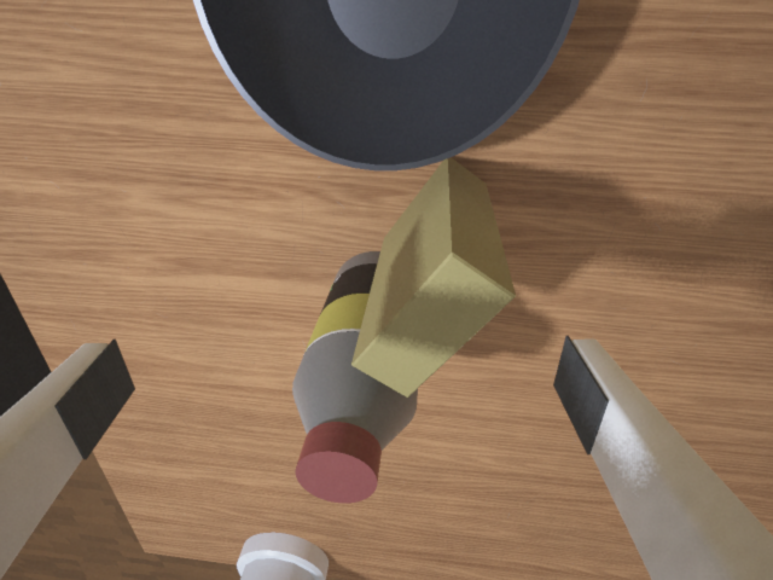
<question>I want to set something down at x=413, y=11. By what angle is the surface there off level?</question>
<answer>around 0°</answer>
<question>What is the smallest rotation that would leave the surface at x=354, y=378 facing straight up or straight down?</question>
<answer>around 60°</answer>
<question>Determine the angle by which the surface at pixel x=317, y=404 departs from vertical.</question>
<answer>around 30°</answer>
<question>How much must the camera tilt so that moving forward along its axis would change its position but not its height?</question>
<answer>around 57°</answer>
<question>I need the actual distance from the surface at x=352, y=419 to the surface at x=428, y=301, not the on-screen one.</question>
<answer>around 6 cm</answer>
